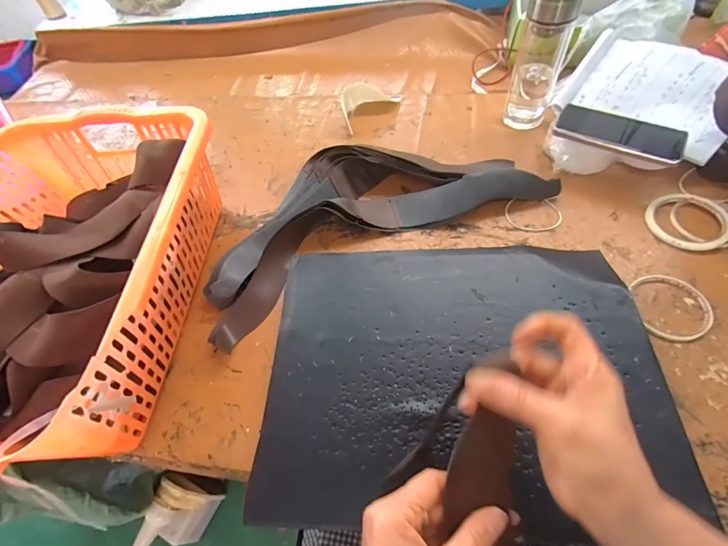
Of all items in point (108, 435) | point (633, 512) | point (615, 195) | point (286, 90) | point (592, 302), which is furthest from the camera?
point (286, 90)

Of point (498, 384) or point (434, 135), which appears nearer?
point (498, 384)

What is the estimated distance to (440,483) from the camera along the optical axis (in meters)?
0.256

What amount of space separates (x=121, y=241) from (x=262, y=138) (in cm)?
35.1

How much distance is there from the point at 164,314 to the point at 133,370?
0.071 metres

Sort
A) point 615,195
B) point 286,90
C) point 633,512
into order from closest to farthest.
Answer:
point 633,512 → point 615,195 → point 286,90

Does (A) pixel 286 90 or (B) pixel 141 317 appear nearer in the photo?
(B) pixel 141 317

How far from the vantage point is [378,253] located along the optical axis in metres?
0.494

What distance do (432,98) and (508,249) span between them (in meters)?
0.387

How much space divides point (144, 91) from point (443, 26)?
28.40 inches

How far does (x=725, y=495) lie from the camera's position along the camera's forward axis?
325mm

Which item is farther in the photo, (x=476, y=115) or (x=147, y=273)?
(x=476, y=115)

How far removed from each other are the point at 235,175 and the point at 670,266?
66.1 cm

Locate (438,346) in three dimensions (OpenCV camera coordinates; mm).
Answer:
(85, 83, 411)

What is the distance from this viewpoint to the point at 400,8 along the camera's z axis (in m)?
0.802

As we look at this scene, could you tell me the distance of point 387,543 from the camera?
0.225 meters

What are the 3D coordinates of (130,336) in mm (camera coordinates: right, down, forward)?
(-224, 61, 349)

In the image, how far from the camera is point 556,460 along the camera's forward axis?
9.10 inches

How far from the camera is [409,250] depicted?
0.494 m

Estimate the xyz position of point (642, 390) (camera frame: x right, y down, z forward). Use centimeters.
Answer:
(27.8, 11.7, 36.4)

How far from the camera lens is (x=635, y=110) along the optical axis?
0.563m

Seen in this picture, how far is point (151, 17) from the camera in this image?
36.07 inches

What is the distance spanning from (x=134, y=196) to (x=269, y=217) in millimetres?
182
